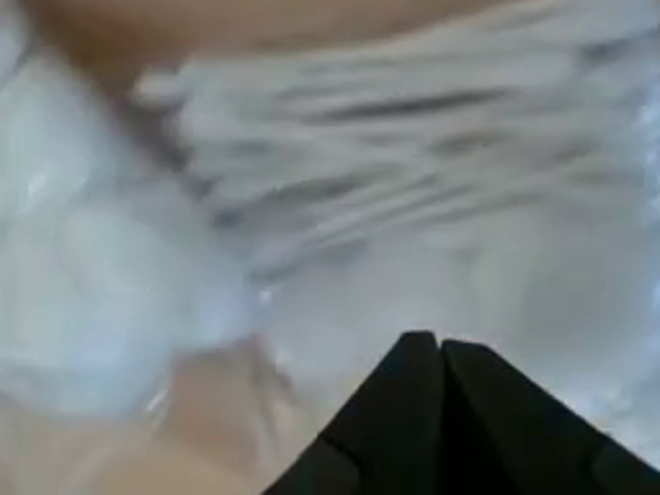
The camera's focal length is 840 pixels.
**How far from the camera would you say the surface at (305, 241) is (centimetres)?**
About 14.4 cm.

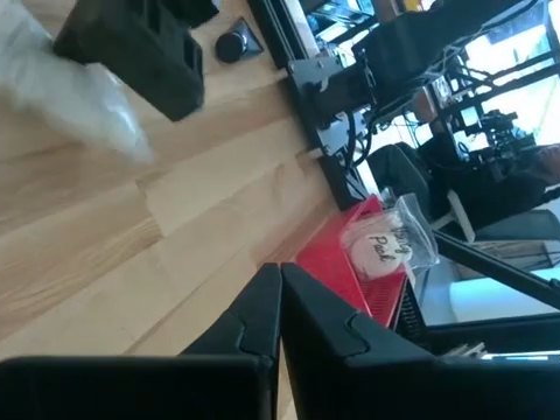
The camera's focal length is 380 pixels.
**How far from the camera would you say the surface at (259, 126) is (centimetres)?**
About 40.8 cm.

